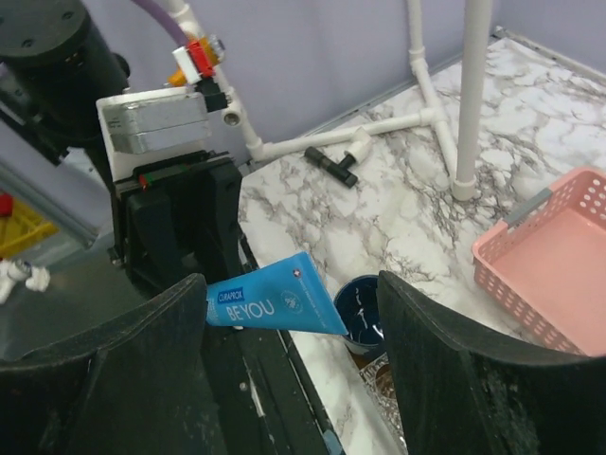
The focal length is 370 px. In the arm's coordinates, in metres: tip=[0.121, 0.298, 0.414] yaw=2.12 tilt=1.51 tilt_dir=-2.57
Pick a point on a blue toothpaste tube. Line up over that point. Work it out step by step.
Blue toothpaste tube: at (282, 294)
Going straight down, the gripper lands at: (315, 318)
Offset right in the picture ≈ -0.016 m
Offset up in the picture ≈ 0.014 m
Picture right, in the arm's axes = (cos(yaw), sin(yaw)) = (cos(2.12), sin(2.12)) = (-0.522, 0.853)
Picture up, in the arm's axes = (-sin(yaw), cos(yaw)) = (-0.853, -0.522)
Move = offset right × picture right + offset up × picture up = -0.016 × (-0.522, 0.853) + 0.014 × (-0.853, -0.522) = (-0.004, -0.021) m
New position = tip + move = (0.121, 0.298) + (-0.004, -0.021) = (0.117, 0.277) m
Distance to move = √((-0.004)² + (-0.021)²) = 0.021 m
Lined up before the move (within 0.02 m)? 0.021 ≥ 0.02, so no
